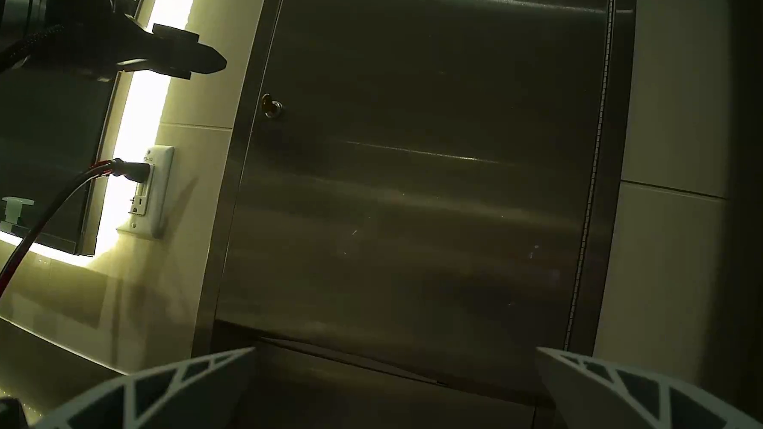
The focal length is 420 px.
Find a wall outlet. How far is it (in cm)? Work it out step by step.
Pixel: (150, 189)
Opposite edges: (138, 235), (164, 145)
Span in pixels = sqrt((164 - 138)^2 + (235 - 145)^2) = 94 px
True span: about 12.0 cm
Depth = focal length * true span / span in pixels = 420 * 12.0 / 94 = 53.6 cm
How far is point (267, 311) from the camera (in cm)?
46.6
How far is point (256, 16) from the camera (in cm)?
49.9
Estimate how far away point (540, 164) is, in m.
0.415
